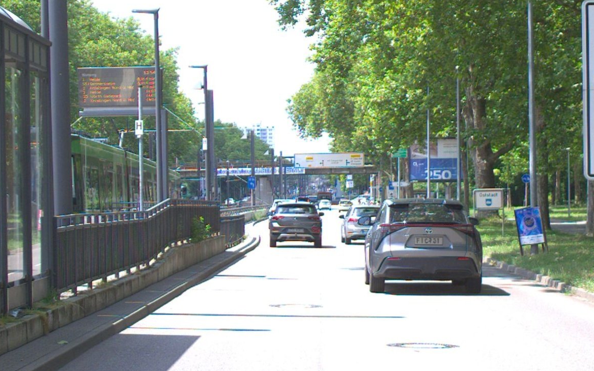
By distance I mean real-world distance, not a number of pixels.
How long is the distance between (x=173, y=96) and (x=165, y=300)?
1037 cm

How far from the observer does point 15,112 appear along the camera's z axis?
16393 millimetres

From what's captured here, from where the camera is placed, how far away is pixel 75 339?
17.2 meters

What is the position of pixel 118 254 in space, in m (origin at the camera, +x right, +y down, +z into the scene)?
(-2.41, 0.92, 23.43)

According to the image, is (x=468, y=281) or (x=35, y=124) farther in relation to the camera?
(x=468, y=281)

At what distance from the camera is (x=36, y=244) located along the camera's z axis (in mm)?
17743

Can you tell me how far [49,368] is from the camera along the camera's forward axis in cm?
1414

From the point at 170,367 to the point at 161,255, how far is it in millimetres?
13298

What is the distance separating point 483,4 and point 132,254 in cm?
2422

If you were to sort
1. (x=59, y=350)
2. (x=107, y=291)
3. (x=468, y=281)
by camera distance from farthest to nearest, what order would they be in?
(x=468, y=281)
(x=107, y=291)
(x=59, y=350)

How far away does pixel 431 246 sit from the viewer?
91.6ft

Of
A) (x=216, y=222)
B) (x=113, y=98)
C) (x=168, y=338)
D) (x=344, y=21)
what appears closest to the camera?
(x=168, y=338)

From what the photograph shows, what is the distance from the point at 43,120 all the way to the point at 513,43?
30.2 m

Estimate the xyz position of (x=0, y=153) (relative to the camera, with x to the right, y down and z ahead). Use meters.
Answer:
(-2.84, -0.30, 16.66)

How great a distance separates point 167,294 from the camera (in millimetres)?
25581

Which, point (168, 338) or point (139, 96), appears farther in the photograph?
point (139, 96)

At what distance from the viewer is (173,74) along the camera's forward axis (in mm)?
34005

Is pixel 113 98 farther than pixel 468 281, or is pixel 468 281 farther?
pixel 113 98

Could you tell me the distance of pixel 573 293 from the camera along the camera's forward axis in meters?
28.9

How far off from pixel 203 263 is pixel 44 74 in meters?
18.1

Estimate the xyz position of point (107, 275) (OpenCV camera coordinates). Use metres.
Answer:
(-2.41, 1.14, 22.17)

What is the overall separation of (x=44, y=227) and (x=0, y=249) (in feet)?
7.42

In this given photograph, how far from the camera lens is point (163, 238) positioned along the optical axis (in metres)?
29.2
